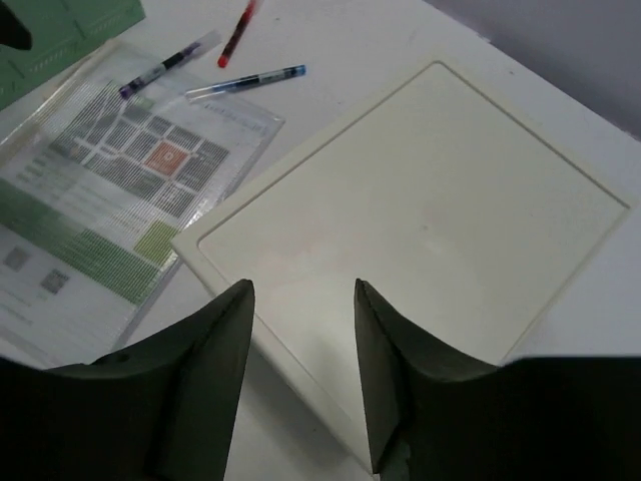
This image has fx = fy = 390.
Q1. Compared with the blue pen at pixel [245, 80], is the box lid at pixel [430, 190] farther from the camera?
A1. No.

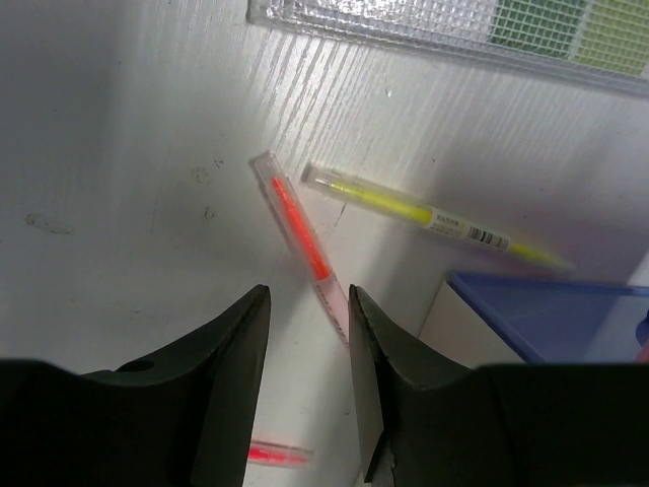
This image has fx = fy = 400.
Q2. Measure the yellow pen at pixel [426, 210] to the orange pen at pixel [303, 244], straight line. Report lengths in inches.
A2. 2.1 in.

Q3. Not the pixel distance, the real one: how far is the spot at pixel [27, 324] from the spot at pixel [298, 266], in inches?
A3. 4.0 in.

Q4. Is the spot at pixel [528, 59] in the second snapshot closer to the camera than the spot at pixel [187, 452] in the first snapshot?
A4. No.

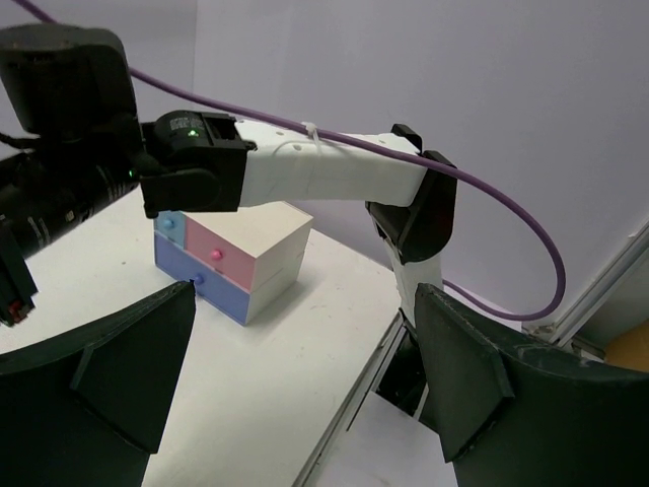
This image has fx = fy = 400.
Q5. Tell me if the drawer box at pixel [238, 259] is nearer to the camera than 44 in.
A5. Yes.

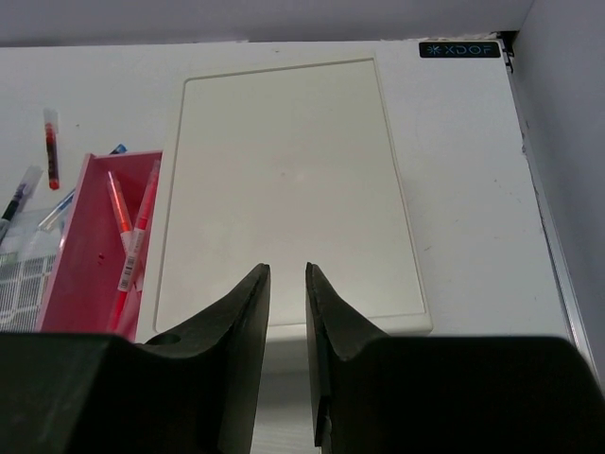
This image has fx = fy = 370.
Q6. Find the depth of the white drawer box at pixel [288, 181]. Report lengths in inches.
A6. 10.0 in.

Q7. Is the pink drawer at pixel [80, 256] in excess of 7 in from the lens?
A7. Yes.

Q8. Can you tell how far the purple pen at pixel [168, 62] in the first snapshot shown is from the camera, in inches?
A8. 17.7 in.

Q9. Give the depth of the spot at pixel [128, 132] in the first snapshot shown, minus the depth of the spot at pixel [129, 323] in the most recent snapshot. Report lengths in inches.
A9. 5.6 in.

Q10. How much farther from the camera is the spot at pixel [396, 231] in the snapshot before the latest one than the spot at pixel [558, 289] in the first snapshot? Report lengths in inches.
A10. 8.5 in.

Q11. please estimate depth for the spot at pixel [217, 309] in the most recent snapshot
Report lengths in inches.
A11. 3.8 in.

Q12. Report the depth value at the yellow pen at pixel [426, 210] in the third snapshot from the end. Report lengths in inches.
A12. 6.5 in.

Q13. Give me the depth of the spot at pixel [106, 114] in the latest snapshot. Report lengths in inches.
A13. 20.6 in.

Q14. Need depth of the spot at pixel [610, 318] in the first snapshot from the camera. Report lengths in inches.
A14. 15.1 in.

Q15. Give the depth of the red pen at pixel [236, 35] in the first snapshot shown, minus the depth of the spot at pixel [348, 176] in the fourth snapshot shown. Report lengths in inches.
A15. 8.9 in.

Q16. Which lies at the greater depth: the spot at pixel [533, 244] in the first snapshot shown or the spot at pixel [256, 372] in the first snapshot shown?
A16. The spot at pixel [256, 372] in the first snapshot shown.

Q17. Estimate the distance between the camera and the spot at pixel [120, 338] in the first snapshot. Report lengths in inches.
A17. 13.5 in.

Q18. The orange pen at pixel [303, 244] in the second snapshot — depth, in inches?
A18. 6.2 in.

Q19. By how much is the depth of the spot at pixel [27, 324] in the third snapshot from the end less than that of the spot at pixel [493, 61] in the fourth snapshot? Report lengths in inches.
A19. 14.5 in.

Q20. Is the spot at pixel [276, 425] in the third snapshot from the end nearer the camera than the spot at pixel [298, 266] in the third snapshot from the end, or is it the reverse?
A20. The spot at pixel [298, 266] in the third snapshot from the end.

